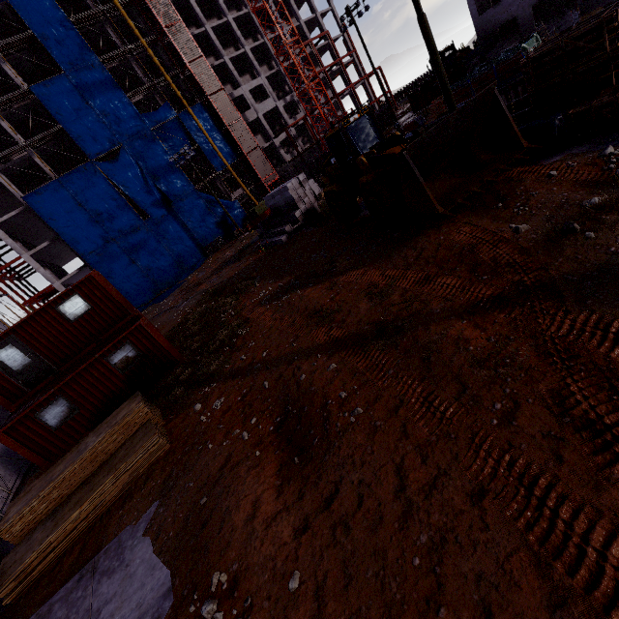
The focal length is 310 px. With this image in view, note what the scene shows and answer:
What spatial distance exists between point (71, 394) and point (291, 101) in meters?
58.5

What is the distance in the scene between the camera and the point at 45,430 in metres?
11.4

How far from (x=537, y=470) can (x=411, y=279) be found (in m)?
5.62

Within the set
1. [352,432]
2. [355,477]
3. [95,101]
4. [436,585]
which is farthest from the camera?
[95,101]

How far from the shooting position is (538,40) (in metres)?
21.1

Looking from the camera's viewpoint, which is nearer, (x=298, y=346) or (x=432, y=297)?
(x=432, y=297)

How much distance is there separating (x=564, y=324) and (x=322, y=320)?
586 cm

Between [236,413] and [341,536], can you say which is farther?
[236,413]

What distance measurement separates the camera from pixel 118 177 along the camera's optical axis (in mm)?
36469

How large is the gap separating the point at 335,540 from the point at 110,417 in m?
8.62

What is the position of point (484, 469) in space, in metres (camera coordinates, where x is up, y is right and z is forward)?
(-2.07, 2.26, 4.00)

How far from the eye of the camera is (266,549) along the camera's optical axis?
15.5 feet

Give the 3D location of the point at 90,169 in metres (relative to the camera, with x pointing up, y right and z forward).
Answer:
(15.89, -24.91, 35.19)

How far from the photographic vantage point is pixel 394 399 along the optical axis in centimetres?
571

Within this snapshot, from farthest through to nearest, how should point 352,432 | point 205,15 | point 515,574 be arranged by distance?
point 205,15 > point 352,432 > point 515,574

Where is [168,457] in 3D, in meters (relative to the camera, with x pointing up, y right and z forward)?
(-3.98, -3.78, 8.30)

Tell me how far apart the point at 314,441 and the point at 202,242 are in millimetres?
40874

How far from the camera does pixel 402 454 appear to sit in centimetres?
480

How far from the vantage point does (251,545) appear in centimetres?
486

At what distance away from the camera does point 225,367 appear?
10898 millimetres

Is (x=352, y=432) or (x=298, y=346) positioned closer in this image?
(x=352, y=432)

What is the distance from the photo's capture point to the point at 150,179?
3831 cm

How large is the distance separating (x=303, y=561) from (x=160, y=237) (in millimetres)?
41915
